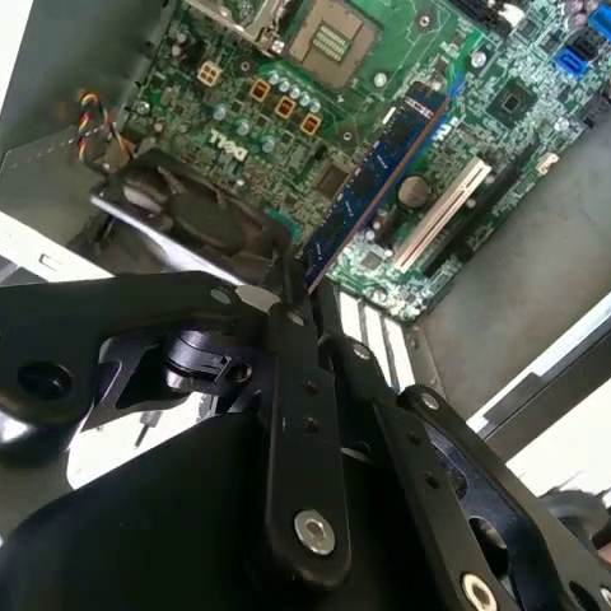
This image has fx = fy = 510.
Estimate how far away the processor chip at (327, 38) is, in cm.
28.8
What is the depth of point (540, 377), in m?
0.213
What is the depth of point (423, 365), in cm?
33.7
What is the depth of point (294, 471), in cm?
7.1
